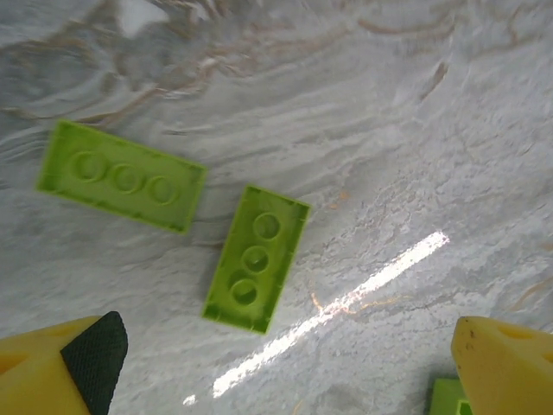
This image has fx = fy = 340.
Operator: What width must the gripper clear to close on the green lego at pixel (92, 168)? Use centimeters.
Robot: Around 3.1 cm.
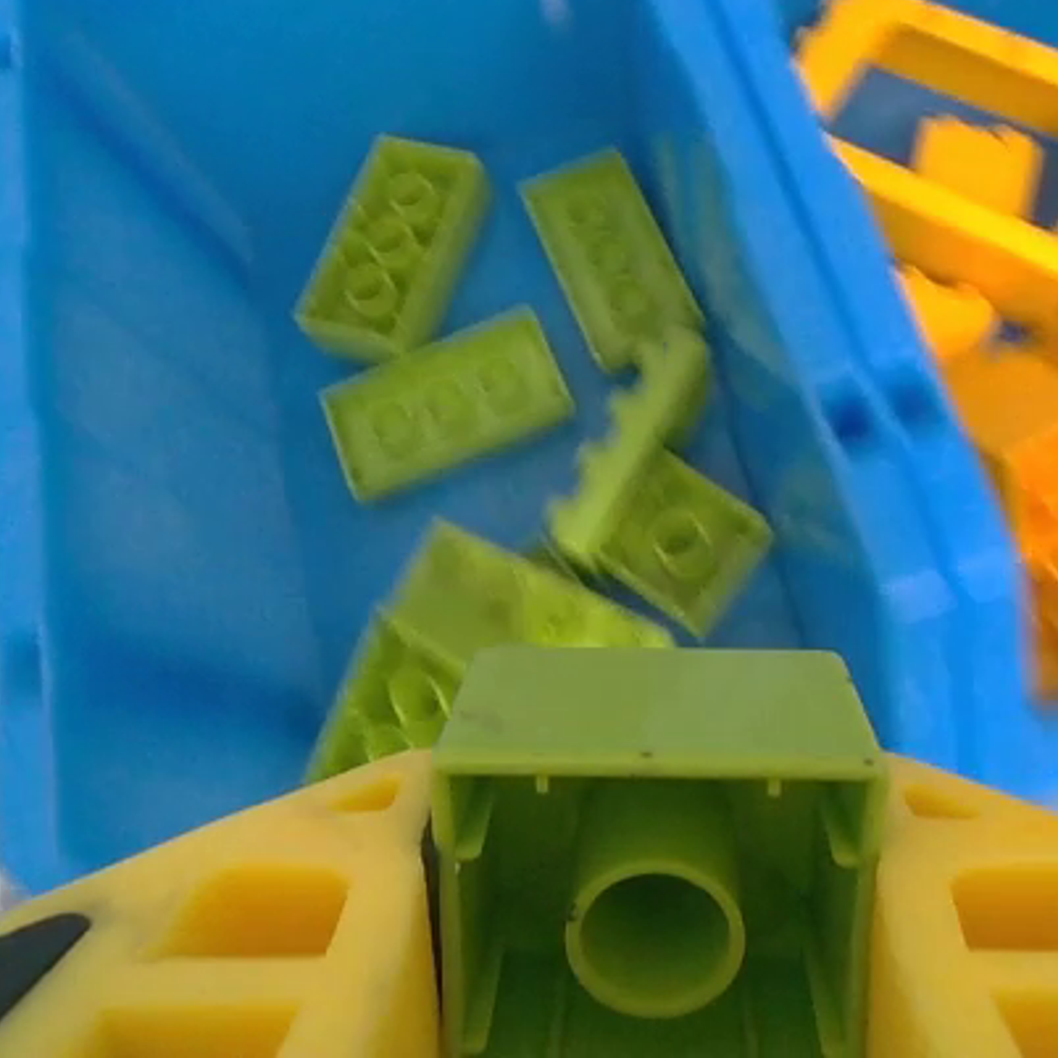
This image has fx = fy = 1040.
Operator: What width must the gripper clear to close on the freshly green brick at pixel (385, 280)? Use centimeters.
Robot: Around 3.8 cm.
